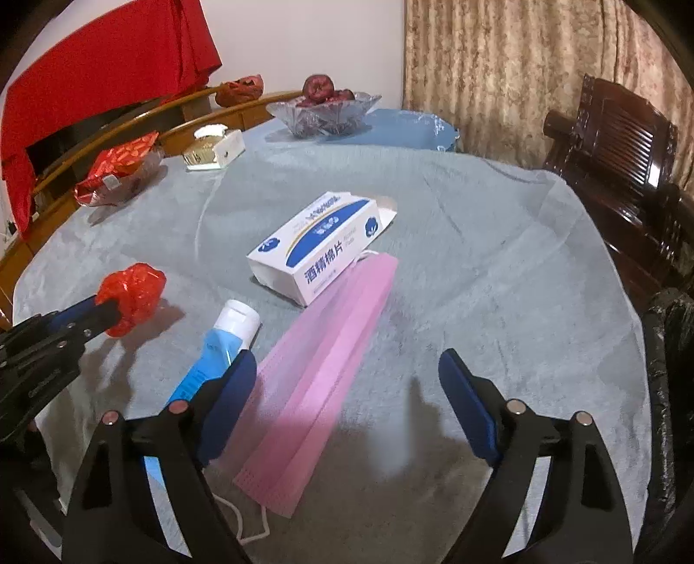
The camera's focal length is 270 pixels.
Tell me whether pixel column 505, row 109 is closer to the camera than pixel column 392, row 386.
no
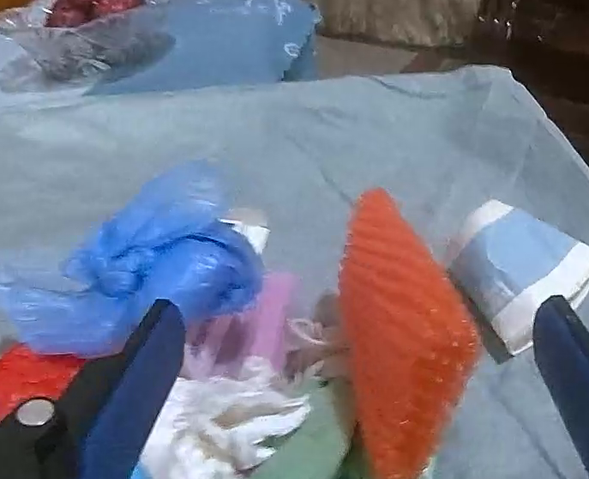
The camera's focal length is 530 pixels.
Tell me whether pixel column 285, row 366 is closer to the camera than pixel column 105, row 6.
yes
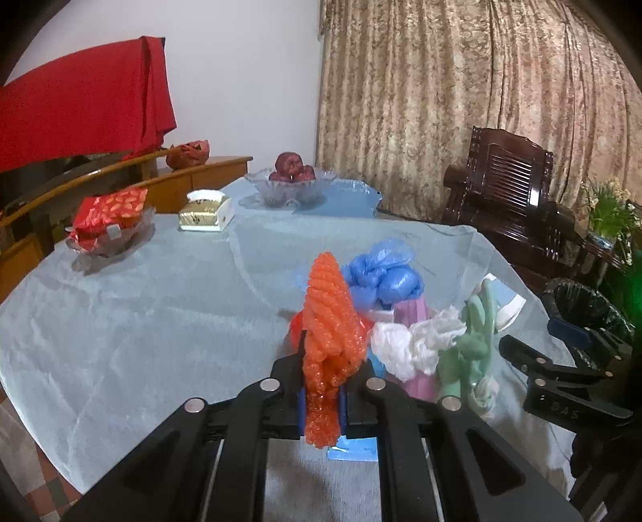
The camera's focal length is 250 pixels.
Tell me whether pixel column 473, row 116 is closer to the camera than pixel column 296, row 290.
no
